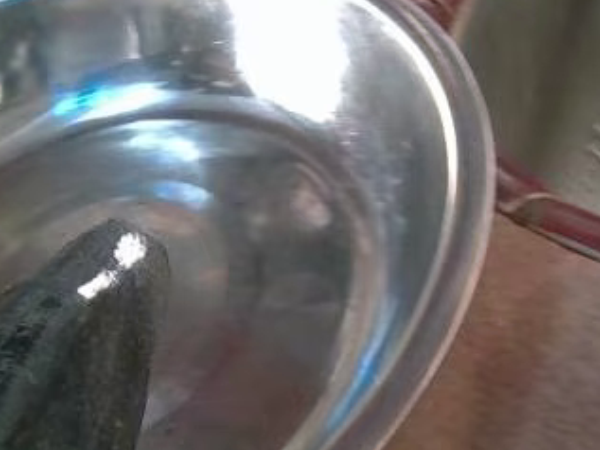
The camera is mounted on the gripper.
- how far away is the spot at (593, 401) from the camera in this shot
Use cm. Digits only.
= 10.4
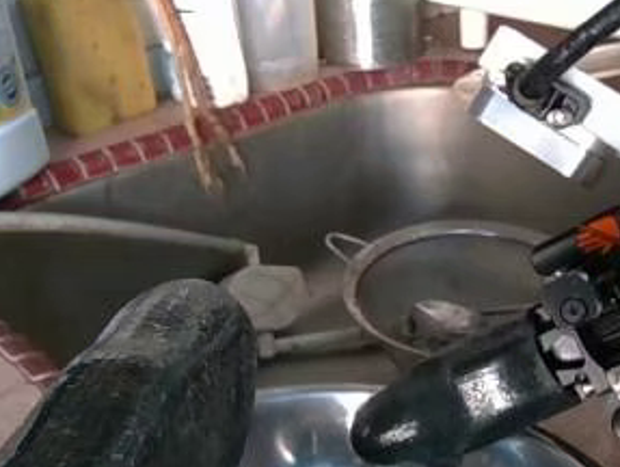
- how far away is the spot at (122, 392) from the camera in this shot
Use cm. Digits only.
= 7.6
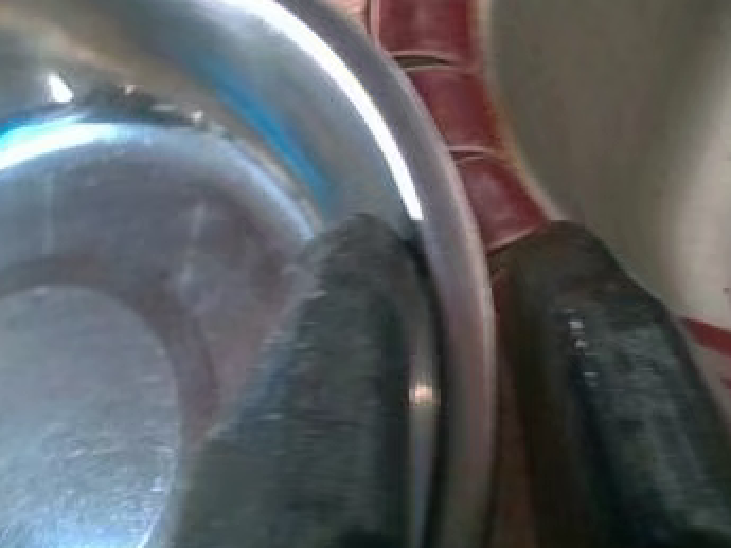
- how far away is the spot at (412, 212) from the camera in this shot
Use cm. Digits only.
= 9.5
